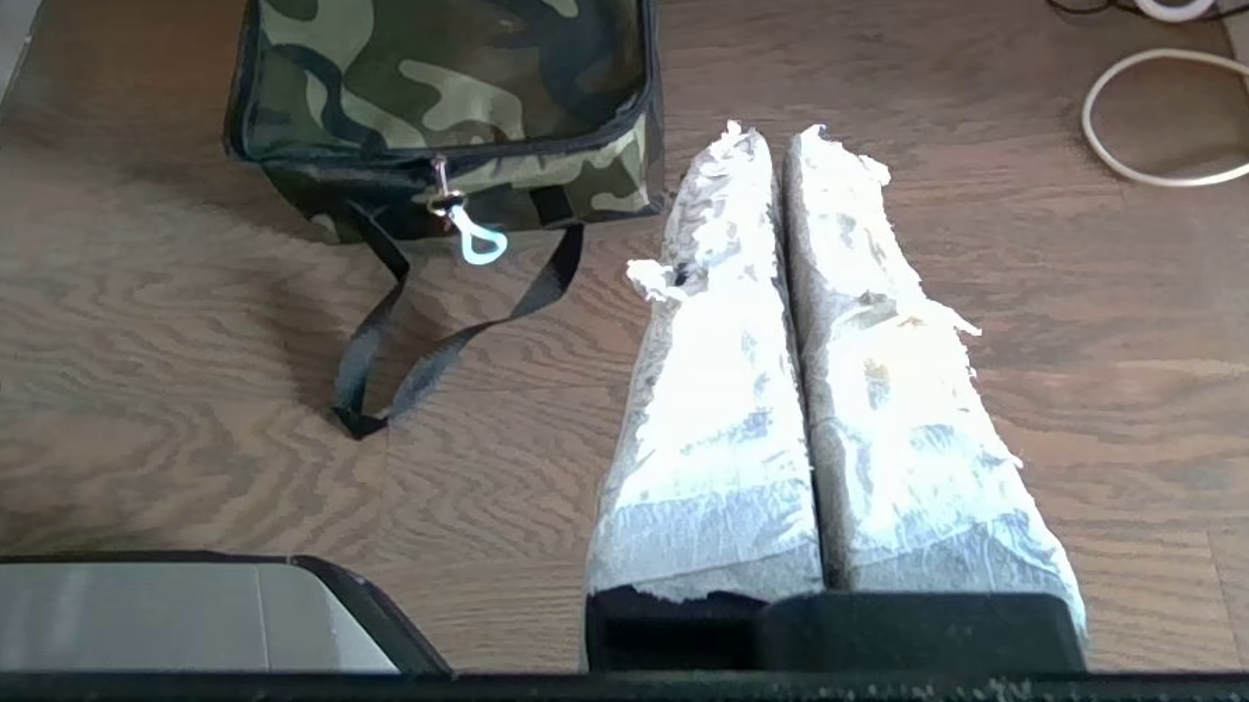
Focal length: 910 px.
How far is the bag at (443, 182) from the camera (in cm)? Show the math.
Actual size ~ 28.8 cm
Endpoints: (290, 201), (661, 156)
Size in pixels = sqrt((661 - 290)**2 + (201 - 156)**2) = 374 px
Distance from the camera = focal length * actual size / size in pixels = 910 * 28.8 / 374 = 70.1 cm
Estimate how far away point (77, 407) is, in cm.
74.7
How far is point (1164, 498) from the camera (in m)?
0.662
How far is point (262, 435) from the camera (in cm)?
72.7
